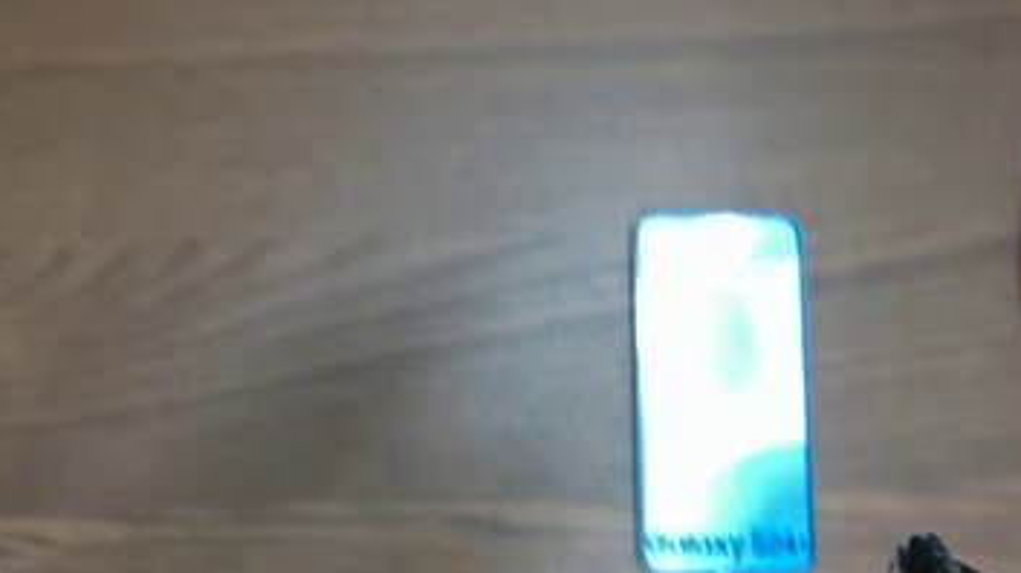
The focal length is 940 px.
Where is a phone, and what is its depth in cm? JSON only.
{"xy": [718, 261], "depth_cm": 42.0}
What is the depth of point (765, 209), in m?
0.433
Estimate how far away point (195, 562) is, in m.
0.415
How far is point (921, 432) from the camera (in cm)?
41.9
